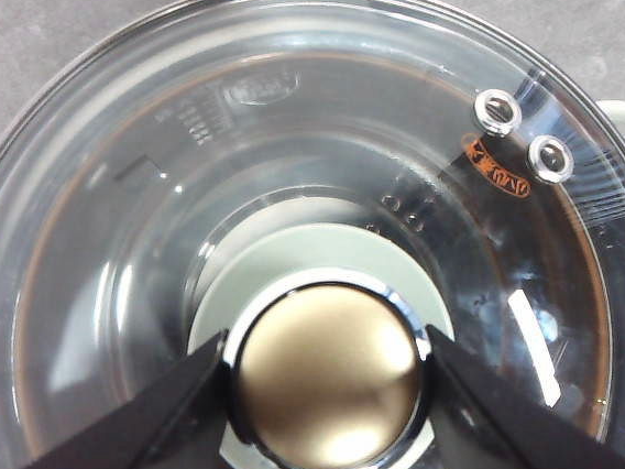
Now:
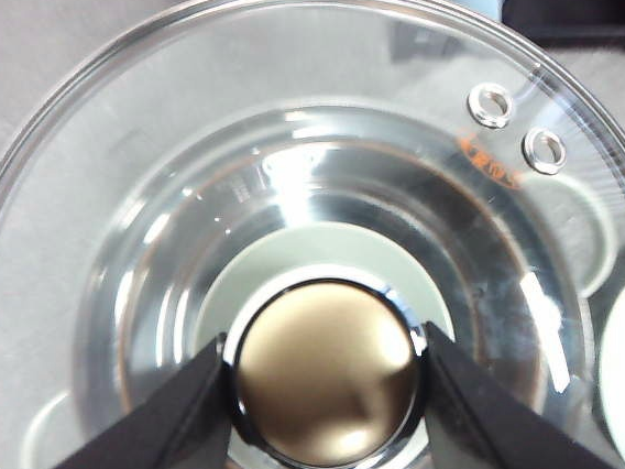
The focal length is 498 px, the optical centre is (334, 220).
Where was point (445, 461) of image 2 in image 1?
on the gripper
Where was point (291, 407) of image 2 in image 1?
moved
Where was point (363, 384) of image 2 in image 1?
moved
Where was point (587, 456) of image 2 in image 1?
on the gripper
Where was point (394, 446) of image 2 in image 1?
moved
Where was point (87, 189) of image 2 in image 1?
out of view
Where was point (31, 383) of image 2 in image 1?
out of view
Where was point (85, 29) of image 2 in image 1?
out of view
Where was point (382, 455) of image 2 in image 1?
moved
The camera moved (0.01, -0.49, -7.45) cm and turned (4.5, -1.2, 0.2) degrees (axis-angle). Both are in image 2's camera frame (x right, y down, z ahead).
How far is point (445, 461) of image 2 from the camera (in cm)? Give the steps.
In image 1: it moves with the camera, so can't triangulate
Estimated depth ≈ 10.1 cm
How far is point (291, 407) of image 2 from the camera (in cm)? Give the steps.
In image 1: it moved, so can't triangulate
Estimated depth ≈ 10.7 cm
